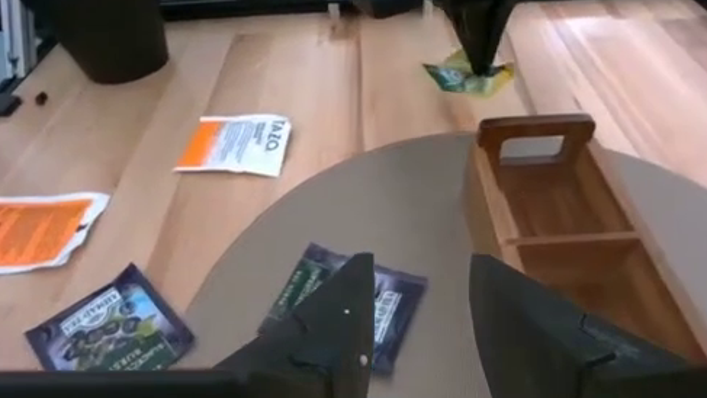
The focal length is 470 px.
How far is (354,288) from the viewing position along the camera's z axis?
8.5 centimetres

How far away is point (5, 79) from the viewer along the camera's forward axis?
1.562ft

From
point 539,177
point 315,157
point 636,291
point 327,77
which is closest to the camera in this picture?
point 636,291

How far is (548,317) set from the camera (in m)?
0.072

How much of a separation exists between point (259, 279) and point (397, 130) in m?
0.166

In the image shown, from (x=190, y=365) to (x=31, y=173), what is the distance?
0.749 feet

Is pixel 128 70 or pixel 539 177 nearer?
pixel 539 177

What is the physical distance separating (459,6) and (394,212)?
0.145 m

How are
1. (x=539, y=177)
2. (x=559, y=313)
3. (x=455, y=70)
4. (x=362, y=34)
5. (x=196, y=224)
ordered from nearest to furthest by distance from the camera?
(x=559, y=313) → (x=539, y=177) → (x=196, y=224) → (x=455, y=70) → (x=362, y=34)

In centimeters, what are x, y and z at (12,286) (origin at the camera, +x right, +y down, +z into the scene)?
(-20.6, 5.3, 29.9)

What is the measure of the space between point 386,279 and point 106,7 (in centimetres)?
33.2

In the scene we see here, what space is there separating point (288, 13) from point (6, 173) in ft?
1.045

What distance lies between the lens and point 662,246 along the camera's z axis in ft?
0.914

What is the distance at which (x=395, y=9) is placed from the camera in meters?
0.310

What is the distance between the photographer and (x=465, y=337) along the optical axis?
248mm

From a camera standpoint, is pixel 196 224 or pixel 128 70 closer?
pixel 196 224

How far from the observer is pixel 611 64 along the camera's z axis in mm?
426

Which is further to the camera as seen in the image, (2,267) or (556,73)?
(556,73)

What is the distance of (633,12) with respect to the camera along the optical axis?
19.50 inches

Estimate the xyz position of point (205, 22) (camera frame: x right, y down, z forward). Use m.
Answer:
(-0.167, -0.200, 0.542)

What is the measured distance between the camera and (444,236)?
0.298 metres

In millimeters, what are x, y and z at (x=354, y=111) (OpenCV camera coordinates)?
(2, -75, 401)

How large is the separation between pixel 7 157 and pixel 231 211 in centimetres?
20.6
